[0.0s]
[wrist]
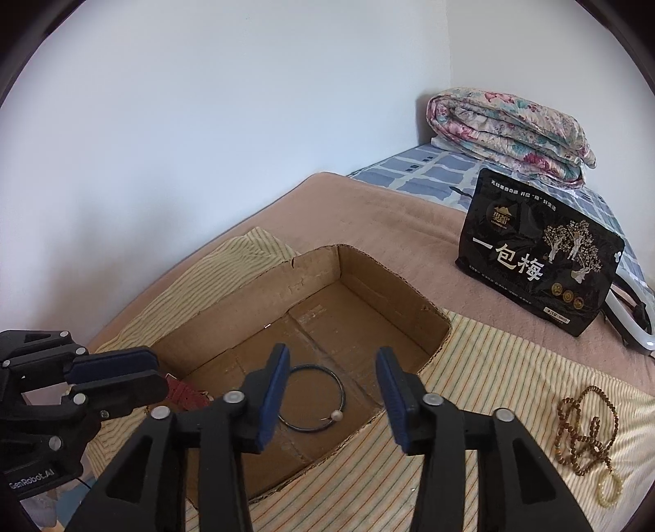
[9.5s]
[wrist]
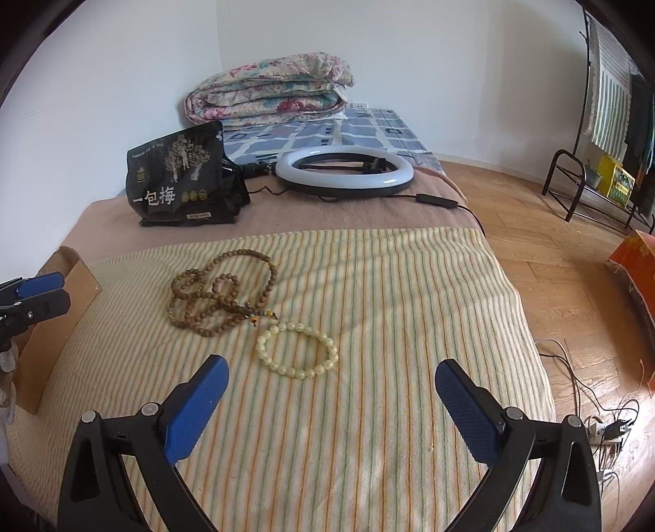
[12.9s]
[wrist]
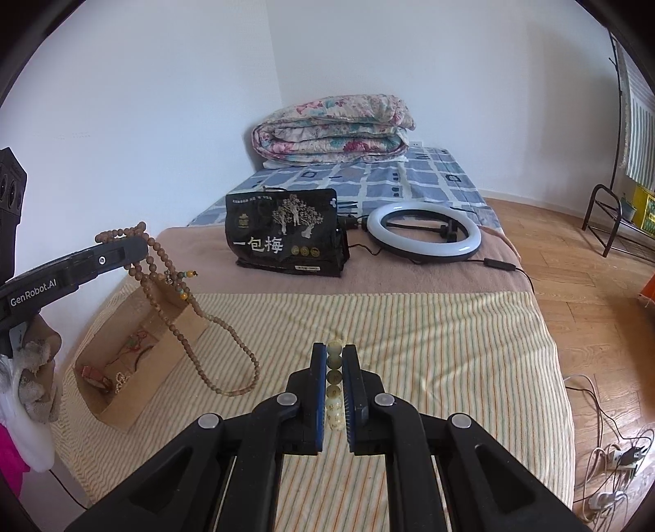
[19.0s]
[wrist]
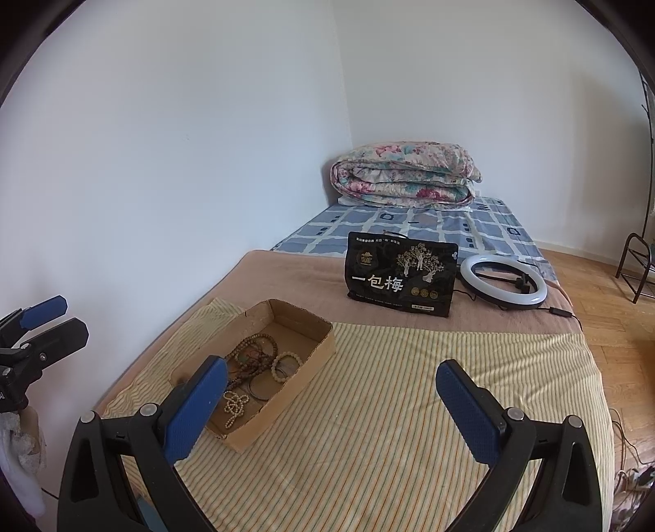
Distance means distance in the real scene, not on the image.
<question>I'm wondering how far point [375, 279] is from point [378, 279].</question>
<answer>0.5 cm</answer>
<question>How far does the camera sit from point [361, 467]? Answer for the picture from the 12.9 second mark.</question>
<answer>20.9 cm</answer>
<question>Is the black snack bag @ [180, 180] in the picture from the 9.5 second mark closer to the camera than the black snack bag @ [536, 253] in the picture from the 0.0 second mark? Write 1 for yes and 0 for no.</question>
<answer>0</answer>
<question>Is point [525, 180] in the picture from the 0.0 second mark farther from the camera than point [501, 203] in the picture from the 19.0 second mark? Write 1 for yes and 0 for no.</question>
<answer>0</answer>
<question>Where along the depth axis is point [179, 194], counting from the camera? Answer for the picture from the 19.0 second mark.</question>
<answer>52.8 cm</answer>
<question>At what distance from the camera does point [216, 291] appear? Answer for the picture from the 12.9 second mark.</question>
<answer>45.3 cm</answer>
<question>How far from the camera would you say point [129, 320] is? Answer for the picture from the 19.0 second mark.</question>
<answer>44.7 cm</answer>
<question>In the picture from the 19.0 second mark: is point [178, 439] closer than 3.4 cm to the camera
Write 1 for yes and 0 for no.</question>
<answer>0</answer>
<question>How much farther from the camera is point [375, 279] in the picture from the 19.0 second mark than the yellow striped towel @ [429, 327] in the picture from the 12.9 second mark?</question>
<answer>20.4 cm</answer>
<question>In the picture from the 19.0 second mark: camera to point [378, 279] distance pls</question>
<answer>52.4 cm</answer>
